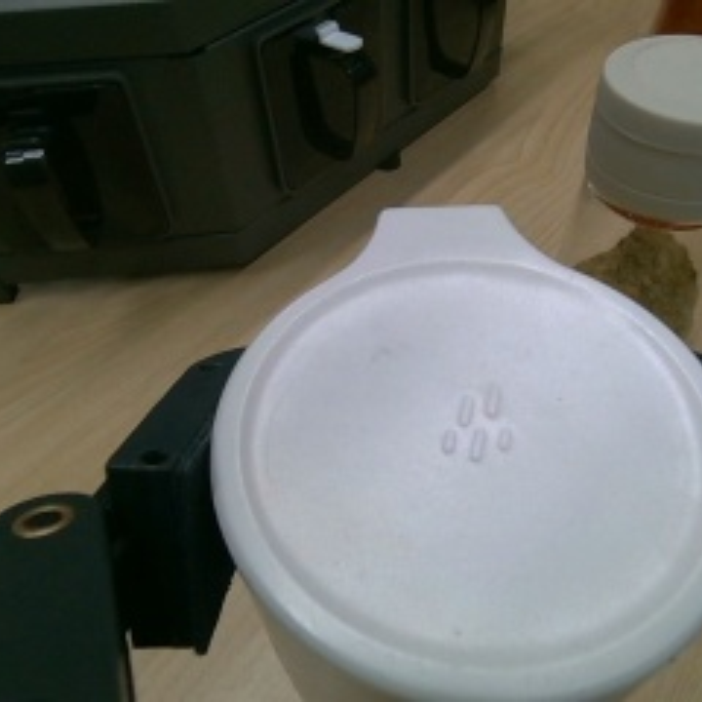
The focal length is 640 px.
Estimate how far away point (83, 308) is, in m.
0.38
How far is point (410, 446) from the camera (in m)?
0.08
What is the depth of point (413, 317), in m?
0.09
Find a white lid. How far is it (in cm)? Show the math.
Position in the image: (484, 475)
Edge pixels: (298, 301), (660, 663)
Span in the image = √((660 - 298)² + (663 - 301)²) = 512 px
Physical span ≈ 6.1 cm
Distance from the camera = focal length × physical span / span in the image = 640 × 6.1 / 512 = 7.6 cm
